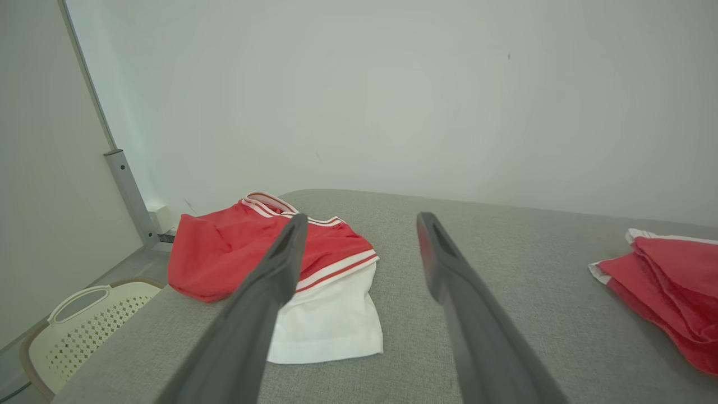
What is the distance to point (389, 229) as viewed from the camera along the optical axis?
390mm

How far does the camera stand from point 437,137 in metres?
0.602

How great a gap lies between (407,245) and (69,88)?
0.862 m

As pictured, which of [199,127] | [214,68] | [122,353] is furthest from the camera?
[199,127]

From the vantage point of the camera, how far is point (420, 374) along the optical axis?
0.708 feet

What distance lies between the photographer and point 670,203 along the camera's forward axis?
0.547 meters

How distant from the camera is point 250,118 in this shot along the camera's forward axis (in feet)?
2.253

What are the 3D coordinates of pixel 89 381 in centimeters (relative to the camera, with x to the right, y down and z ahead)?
(-24.5, 15.0, 23.1)

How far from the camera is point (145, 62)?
692 millimetres

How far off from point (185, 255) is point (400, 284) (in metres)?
0.243

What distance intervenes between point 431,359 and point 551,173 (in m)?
0.539

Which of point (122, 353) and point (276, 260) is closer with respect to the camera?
point (276, 260)

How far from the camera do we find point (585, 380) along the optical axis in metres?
0.204

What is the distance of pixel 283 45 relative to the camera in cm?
59.8

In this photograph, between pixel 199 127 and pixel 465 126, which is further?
pixel 199 127

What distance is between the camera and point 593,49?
1.563 ft

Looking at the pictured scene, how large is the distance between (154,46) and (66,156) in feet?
1.126

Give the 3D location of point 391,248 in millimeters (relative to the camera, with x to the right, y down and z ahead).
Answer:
(38, 42, 349)

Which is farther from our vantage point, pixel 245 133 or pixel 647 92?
pixel 245 133

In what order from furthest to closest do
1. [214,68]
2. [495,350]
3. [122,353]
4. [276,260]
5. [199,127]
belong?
[199,127]
[214,68]
[122,353]
[276,260]
[495,350]

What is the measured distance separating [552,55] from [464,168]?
0.841 feet

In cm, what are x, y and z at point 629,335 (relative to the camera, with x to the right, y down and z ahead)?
(23.6, 10.7, 23.2)

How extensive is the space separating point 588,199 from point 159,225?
1.203 metres
